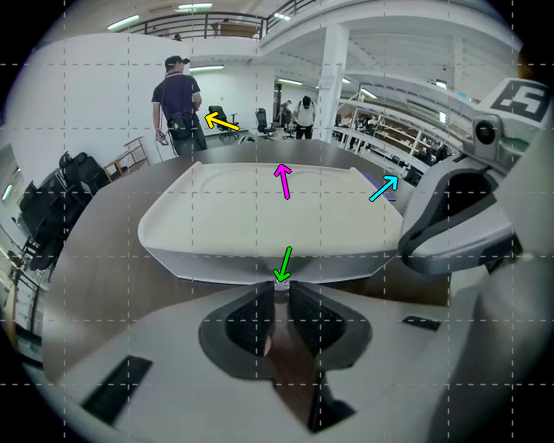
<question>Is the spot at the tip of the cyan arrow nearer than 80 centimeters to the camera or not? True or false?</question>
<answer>true</answer>
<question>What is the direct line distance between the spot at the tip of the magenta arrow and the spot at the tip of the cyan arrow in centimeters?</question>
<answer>54.9</answer>
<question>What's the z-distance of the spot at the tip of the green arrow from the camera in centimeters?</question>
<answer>11.8</answer>
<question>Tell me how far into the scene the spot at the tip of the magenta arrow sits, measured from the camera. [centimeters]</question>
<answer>18.0</answer>
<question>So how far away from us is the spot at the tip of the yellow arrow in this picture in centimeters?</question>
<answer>336.3</answer>
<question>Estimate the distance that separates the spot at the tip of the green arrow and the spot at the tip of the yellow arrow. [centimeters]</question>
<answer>533.1</answer>
